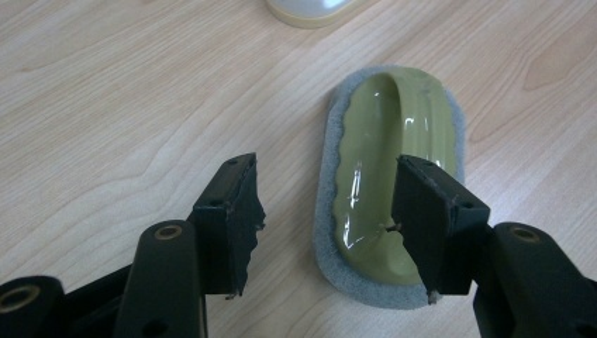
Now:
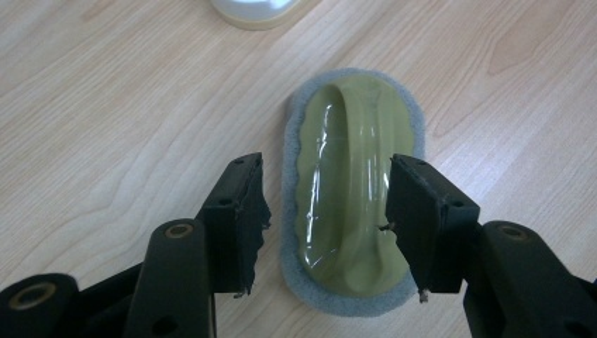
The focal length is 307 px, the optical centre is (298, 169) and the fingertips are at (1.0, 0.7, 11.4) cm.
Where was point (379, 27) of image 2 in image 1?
[420, 37]
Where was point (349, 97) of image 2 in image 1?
[402, 83]
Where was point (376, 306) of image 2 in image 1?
[411, 298]
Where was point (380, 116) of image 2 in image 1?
[433, 106]
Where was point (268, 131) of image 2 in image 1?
[308, 119]
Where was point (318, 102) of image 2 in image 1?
[365, 90]
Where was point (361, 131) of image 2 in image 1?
[413, 117]
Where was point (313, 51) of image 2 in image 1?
[356, 52]
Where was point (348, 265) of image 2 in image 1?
[390, 247]
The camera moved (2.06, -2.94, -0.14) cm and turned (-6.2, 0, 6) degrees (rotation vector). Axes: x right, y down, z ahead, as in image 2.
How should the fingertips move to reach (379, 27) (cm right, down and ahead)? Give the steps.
Same point in image 1: (420, 37)
Lens distortion: small
Without the rotation = (420, 37) rotated by (6.2, 0, -6) degrees = (410, -17)
Parallax in y = -17 − 27 = -44 px
Pixels from centre = -17 − 169 = -186 px
Depth = (focal length × move down − pixels from centre × move ahead) ÷ parallax = (307 × (-2.94) − (-186) × (-0.14)) ÷ (-44) = (-902.58 − 26.04) ÷ (-44) = -928.62 ÷ (-44) = 21.1 cm
Right of the camera = (x − centre x) × depth ÷ focal length = (379 − 298) × 21.1 ÷ 307 = 5.6 cm
Down from the camera = (y − centre y) × depth ÷ focal length = (27 − 169) × 21.1 ÷ 307 = -9.8 cm
From the fingertips = (right, down, depth) − fingertips = (5.6, -9.8, 21.1) − (1.0, 0.7, 11.4) = (4.6, -10.5, 9.7) cm
Between the fingers? no
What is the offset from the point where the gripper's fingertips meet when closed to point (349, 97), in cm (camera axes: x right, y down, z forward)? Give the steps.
Same point in image 1: (402, 83)
Lens distortion: small
Without the rotation = (402, 83) rotated by (6.2, 0, -6) degrees = (394, 35)
Parallax in y = 35 − 97 = -62 px
Pixels from centre = 35 − 169 = -134 px
Depth = (focal length × move down − pixels from centre × move ahead) ÷ parallax = (307 × (-2.94) − (-134) × (-0.14)) ÷ (-62) = (-902.58 − 18.76) ÷ (-62) = -921.34 ÷ (-62) = 14.9 cm
Right of the camera = (x − centre x) × depth ÷ focal length = (349 − 298) × 14.9 ÷ 307 = 2.5 cm
Down from the camera = (y − centre y) × depth ÷ focal length = (97 − 169) × 14.9 ÷ 307 = -3.5 cm
From the fingertips = (right, down, depth) − fingertips = (2.5, -3.5, 14.9) − (1.0, 0.7, 11.4) = (1.5, -4.2, 3.5) cm
Between the fingers? no
